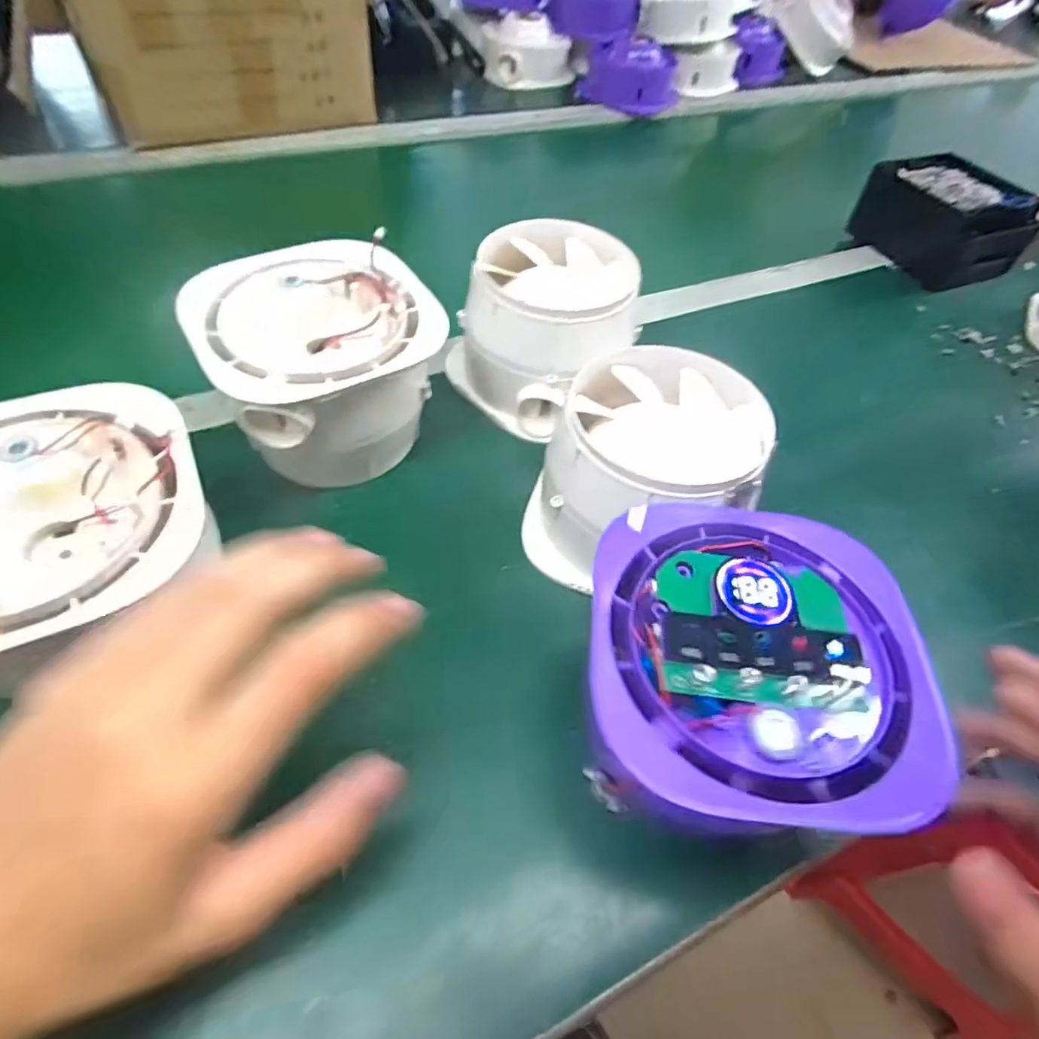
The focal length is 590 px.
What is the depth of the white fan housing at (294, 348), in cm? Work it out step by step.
Opposite edges: (176, 321), (449, 321)
Actual size ≈ 17.7 cm
Size in the image = 449 - 176 = 273 px
Depth = focal length × actual size / size in the image = 590 × 17.7 / 273 = 38.3 cm
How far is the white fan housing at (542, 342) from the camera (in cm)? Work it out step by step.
Opposite edges: (543, 219), (543, 443)
Actual size ≈ 16.8 cm
Size in the image = 443 - 219 = 224 px
Depth = focal length × actual size / size in the image = 590 × 16.8 / 224 = 44.2 cm
